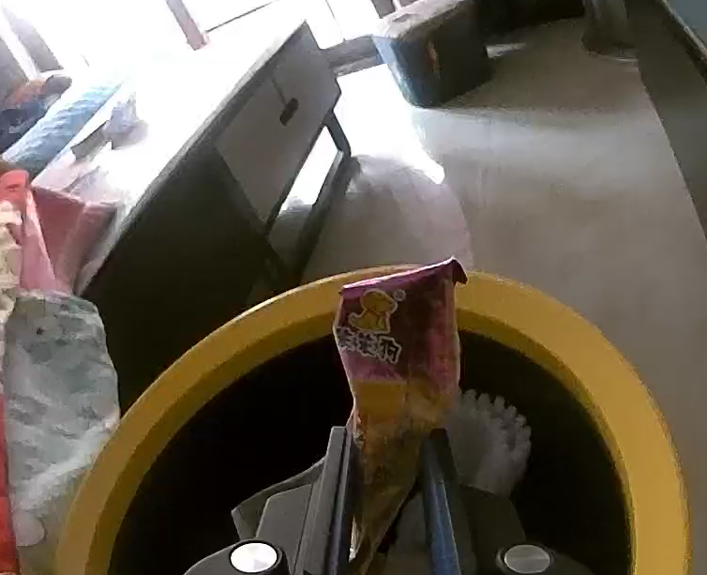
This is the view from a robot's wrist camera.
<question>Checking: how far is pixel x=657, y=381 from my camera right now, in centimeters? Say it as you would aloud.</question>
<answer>seventy-one centimetres</answer>
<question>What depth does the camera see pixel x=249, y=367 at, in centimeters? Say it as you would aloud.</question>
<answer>thirty centimetres</answer>
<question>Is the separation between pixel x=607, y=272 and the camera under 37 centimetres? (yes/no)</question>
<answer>no</answer>
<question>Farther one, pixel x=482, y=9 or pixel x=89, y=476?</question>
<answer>pixel x=482, y=9</answer>
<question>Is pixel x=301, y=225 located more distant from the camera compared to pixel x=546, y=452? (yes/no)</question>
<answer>yes</answer>
